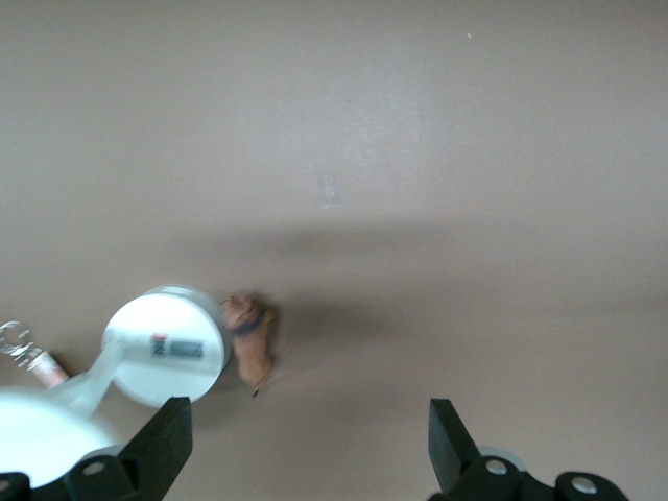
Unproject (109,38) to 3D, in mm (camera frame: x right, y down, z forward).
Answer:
(-213, -203, 375)

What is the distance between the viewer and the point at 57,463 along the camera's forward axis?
220 mm

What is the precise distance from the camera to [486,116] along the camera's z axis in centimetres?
38.7

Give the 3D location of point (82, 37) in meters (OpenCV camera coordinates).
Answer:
(-0.238, -0.204, 0.375)

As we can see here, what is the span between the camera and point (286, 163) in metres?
0.396

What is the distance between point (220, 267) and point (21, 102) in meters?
0.245

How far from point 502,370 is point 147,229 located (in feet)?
1.317

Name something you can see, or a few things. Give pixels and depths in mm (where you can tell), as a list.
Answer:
- lion statue (252, 342): 373 mm
- white round disc (168, 346): 401 mm
- metal ring (16, 336)

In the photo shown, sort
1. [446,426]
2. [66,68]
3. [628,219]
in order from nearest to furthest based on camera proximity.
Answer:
[446,426], [66,68], [628,219]

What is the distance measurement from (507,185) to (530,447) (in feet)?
0.968

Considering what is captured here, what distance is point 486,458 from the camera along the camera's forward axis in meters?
0.110

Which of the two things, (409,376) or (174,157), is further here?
(409,376)

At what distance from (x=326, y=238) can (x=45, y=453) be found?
272 millimetres

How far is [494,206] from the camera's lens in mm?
403

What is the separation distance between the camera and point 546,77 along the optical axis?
380 millimetres

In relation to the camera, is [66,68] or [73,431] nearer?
[73,431]

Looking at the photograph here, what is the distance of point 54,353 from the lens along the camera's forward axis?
0.434 metres

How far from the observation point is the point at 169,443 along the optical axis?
0.130m
